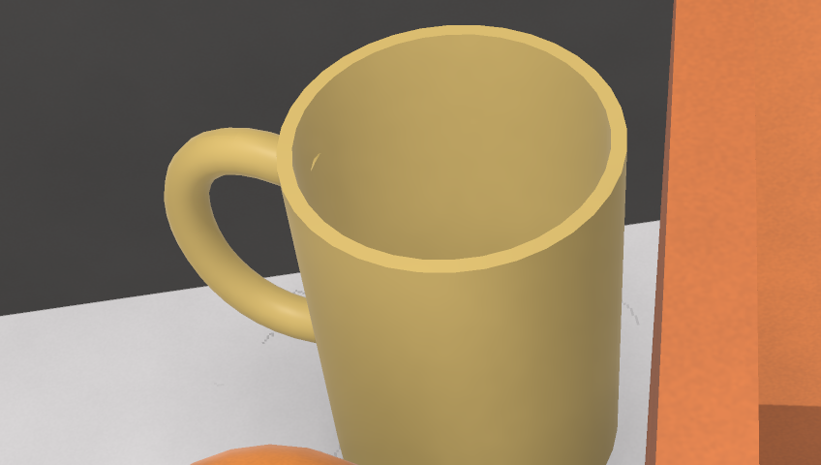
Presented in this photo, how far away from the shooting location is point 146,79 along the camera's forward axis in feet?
1.406

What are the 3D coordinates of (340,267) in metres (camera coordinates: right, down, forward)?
(-0.013, 0.006, 0.256)

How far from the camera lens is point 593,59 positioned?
1.454 feet

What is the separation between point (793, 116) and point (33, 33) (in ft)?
0.871

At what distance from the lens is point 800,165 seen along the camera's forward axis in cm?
21.5

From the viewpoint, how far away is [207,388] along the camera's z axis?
1.142ft

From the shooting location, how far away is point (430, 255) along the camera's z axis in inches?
13.27

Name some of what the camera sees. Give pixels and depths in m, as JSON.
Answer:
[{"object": "mug", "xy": [440, 188], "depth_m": 0.321}]

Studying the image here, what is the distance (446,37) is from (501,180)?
0.140ft

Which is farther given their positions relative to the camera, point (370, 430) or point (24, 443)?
point (24, 443)

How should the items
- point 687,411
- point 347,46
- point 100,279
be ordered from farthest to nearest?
point 100,279
point 347,46
point 687,411

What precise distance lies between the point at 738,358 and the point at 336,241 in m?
0.129

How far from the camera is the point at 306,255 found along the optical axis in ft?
0.875

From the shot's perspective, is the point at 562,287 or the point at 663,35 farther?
the point at 663,35

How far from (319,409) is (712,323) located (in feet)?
0.702

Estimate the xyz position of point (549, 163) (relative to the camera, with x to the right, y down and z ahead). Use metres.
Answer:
(0.030, -0.015, 0.306)

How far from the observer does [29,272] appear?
0.486 metres

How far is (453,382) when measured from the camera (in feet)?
0.887
